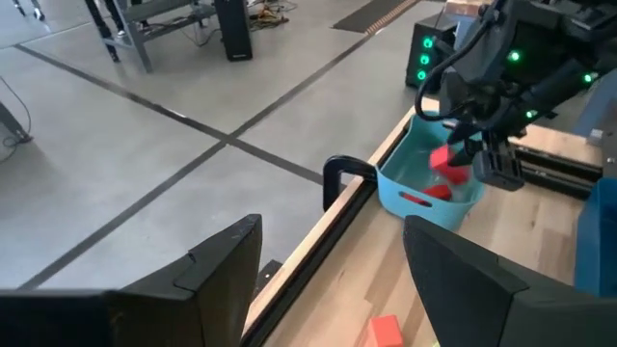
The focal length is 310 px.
the red block seen at 444,170 approach depth from the jaw tips ... 365 millimeters
the orange block seen at 378,333 approach depth from the jaw tips ... 157 millimeters
TCP lateral offset to the orange block seen at 378,333 ... right 61 millimeters
the red block seen at 444,170 side relative to gripper (left/right) ... right
